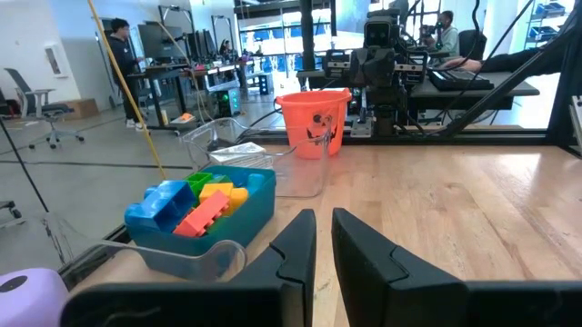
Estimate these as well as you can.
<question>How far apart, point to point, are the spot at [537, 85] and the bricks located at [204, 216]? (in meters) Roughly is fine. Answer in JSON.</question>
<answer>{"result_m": 1.0}</answer>
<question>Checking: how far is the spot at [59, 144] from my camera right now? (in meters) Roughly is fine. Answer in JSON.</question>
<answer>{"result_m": 4.3}</answer>
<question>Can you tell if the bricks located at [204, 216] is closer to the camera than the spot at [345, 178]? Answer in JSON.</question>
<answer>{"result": true}</answer>
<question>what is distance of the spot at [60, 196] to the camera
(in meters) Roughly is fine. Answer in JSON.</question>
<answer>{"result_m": 2.7}</answer>
